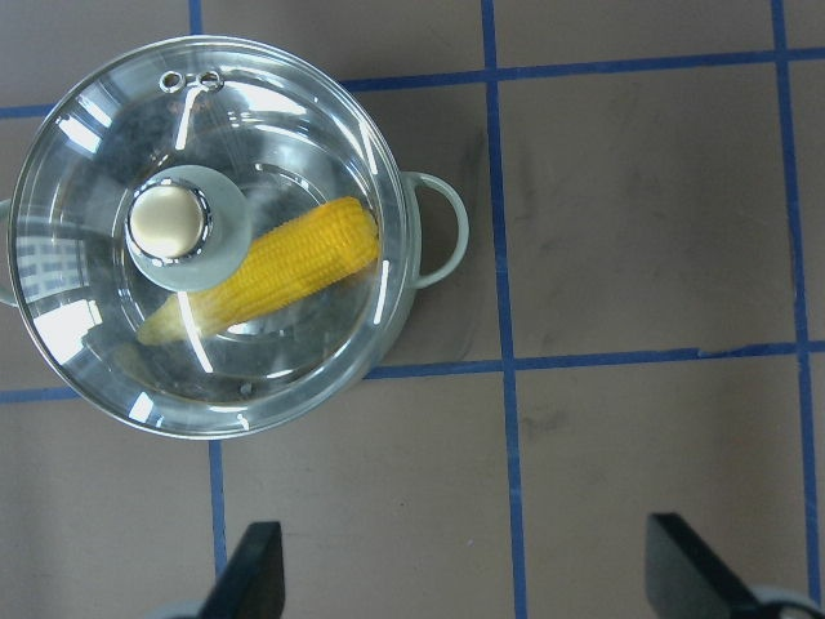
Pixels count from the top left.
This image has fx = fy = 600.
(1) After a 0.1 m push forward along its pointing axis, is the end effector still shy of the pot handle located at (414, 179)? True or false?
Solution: true
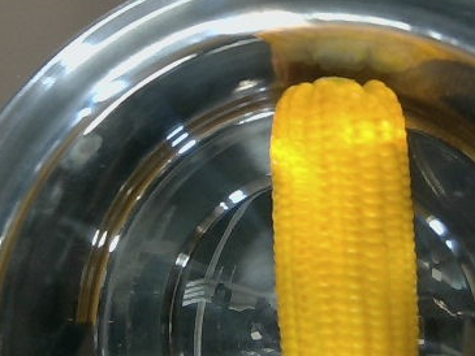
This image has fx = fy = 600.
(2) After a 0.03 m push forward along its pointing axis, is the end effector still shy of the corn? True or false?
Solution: true
